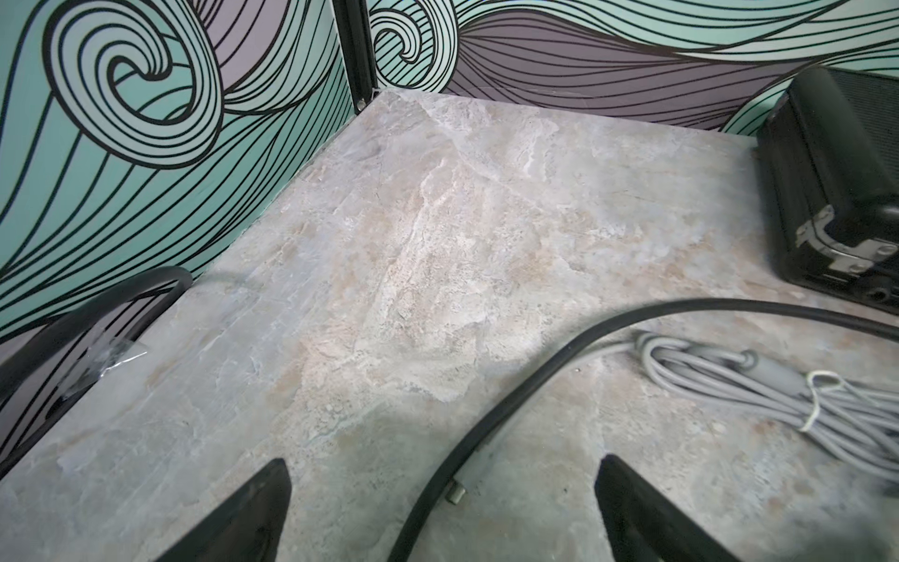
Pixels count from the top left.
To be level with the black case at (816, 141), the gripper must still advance 17.3 centimetres.
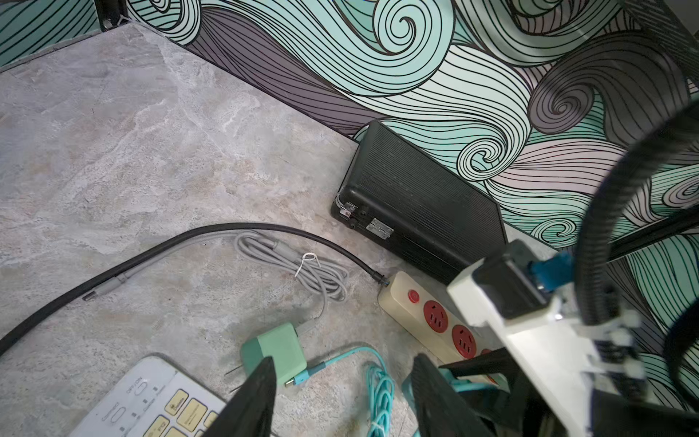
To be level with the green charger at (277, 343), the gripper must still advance 8.2 centimetres.
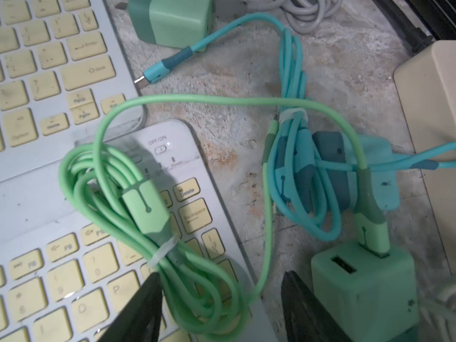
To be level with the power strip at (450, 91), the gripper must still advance 7.8 centimetres.
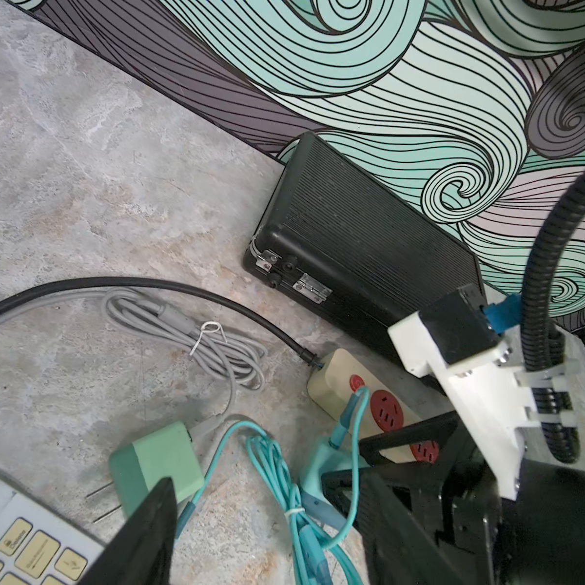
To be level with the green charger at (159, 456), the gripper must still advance 7.2 centimetres.
